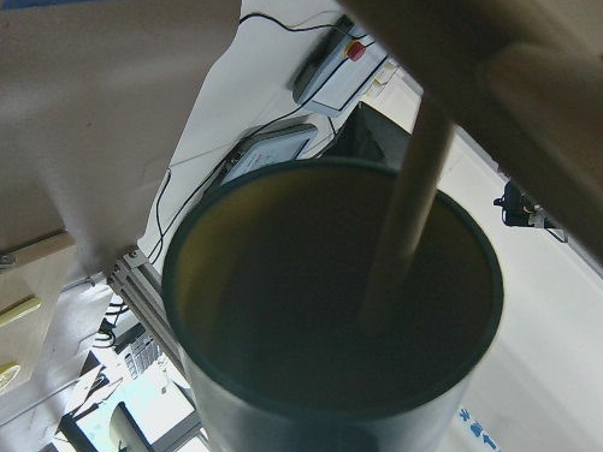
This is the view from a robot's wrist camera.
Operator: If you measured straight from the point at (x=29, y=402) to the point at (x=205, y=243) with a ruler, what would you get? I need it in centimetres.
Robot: 90 cm
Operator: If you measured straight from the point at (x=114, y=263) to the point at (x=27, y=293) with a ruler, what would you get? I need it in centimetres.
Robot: 14 cm
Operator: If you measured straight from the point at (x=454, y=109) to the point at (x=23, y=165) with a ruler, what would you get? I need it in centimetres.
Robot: 39 cm
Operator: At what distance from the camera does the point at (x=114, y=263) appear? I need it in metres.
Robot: 0.68 m
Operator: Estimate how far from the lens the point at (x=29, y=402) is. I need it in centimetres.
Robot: 89 cm
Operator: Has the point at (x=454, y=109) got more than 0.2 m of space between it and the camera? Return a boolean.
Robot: false
